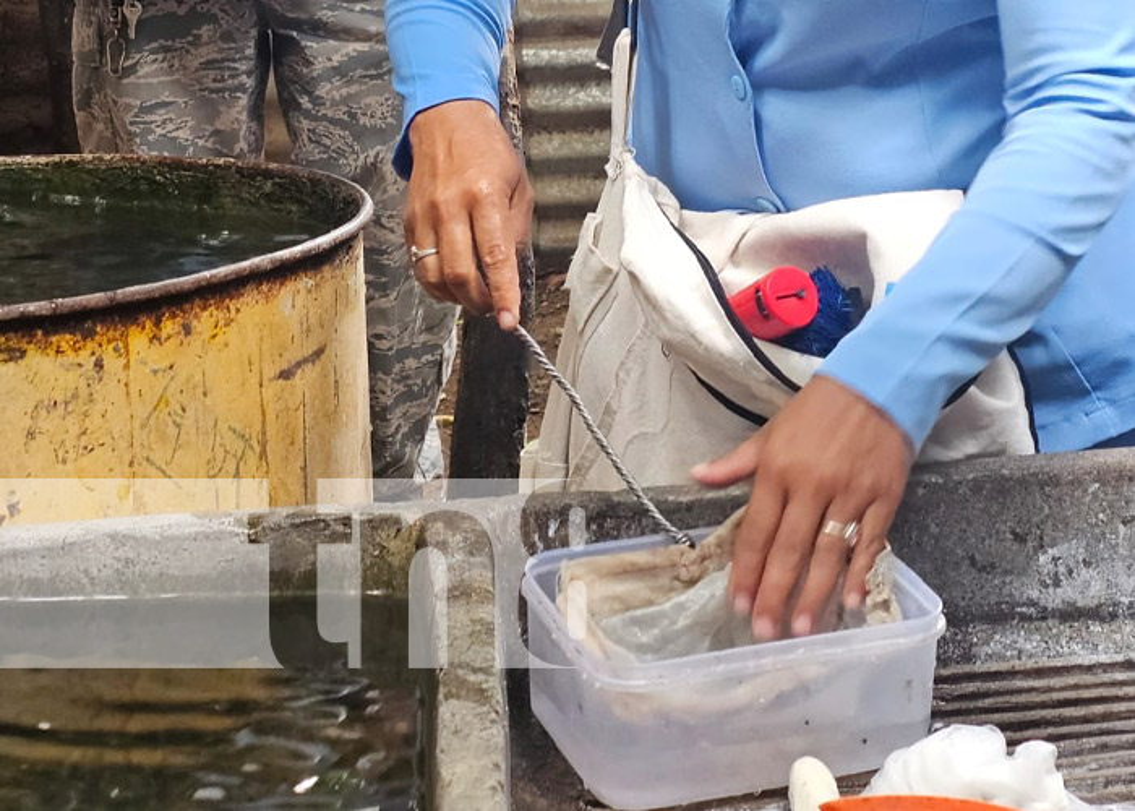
1. depth from camera for the twisted metal wire seen at [602, 440]
A) 6.6 meters
B) 3.9 meters
C) 2.3 meters
D) 1.3 meters
D)
2. How far is the white canvas tote bag seen at [702, 347] from me, looking through this camera?
A) 1.3 meters
B) 0.8 meters
C) 0.5 meters
D) 2.2 meters
A)
3. How far from the camera would you say the blue bristle brush seen at [827, 317] is?
A) 0.4 meters
B) 0.9 meters
C) 0.6 meters
D) 1.3 meters
D)
4. Compute the depth of the point at [869, 357] in camera coordinates.
A) 1.2 meters
B) 0.7 meters
C) 2.0 meters
D) 3.3 meters
A)
5. What's the distance to the white cloth in container seen at [683, 600] from the camera position?
A) 0.2 meters
B) 1.2 meters
C) 0.7 meters
D) 0.4 meters
B)
6. How much distance separates the camera from the red plastic cap seen at [777, 304]?
A) 1.3 meters
B) 1.9 meters
A)
7. Can you tell me whether the point at [1124, 10] or the point at [428, 20] is closer to the camera?
A) the point at [1124, 10]
B) the point at [428, 20]
A)
8. What distance is there between the white cloth in container seen at [683, 600] and the point at [1124, 10]? Roughly is fine.
0.4 meters
